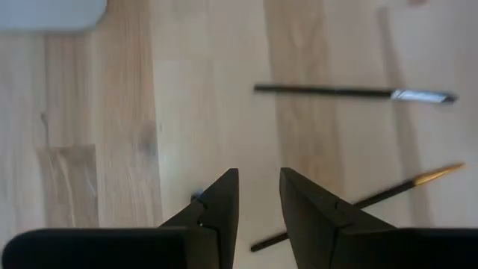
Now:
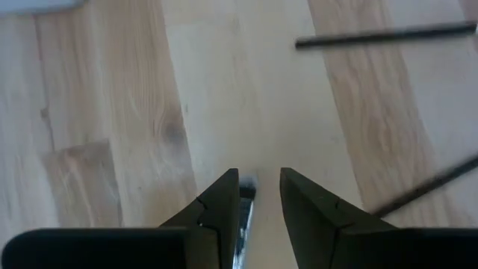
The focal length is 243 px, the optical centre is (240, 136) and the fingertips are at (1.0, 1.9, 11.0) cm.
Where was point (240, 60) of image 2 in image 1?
[209, 94]
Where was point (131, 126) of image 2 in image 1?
[114, 136]
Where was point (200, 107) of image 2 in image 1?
[172, 127]
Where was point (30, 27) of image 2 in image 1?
[40, 44]
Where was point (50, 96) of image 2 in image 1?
[50, 102]
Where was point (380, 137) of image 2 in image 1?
[310, 171]
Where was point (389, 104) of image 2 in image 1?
[321, 144]
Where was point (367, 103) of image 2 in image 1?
[304, 141]
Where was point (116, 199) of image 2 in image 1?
[94, 195]
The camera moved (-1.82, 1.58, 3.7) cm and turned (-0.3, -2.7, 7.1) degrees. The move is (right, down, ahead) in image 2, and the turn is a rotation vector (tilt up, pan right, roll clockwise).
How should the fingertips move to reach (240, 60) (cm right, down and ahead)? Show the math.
Same point in image 1: (209, 94)
Lens distortion: small
With the camera's turn undone = (209, 94) rotated by (0.3, 2.7, -7.1) degrees = (216, 96)
Shift in y = 96 - 60 = 36 px
Pixels from centre = 96 - 136 = -40 px
Depth = (focal length * move down - pixels from centre * move ahead) / shift = (243 * 1.58 - (-40) * 3.7) / 36 = (383.94 - (-148)) / 36 = 531.94 / 36 = 14.8 cm
Right of the camera = (x - centre x) * depth / focal length = (240 - 240) * 14.8 / 243 = 0.0 cm
Down from the camera = (y - centre y) * depth / focal length = (60 - 136) * 14.8 / 243 = -4.6 cm
From the fingertips = (right, down, depth) - fingertips = (0.0, -4.6, 14.8) - (1.0, 1.9, 11.0) = (-1.0, -6.5, 3.8) cm
Would the fingertips close on that exact spot? no
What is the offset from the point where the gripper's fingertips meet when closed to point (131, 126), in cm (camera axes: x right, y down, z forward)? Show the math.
Same point in image 1: (114, 136)
Lens distortion: small
With the camera's turn undone = (114, 136) rotated by (0.3, 2.7, -7.1) degrees = (129, 149)
Shift in y = 149 - 126 = 23 px
Pixels from centre = 149 - 136 = 13 px
Depth = (focal length * move down - pixels from centre * move ahead) / shift = (243 * 1.58 - 13 * 3.7) / 23 = (383.94 - 48.1) / 23 = 335.84 / 23 = 14.6 cm
Right of the camera = (x - centre x) * depth / focal length = (131 - 240) * 14.6 / 243 = -6.5 cm
Down from the camera = (y - centre y) * depth / focal length = (126 - 136) * 14.6 / 243 = -0.6 cm
From the fingertips = (right, down, depth) - fingertips = (-6.5, -0.6, 14.6) - (1.0, 1.9, 11.0) = (-7.5, -2.5, 3.6) cm
Would the fingertips close on that exact spot? no
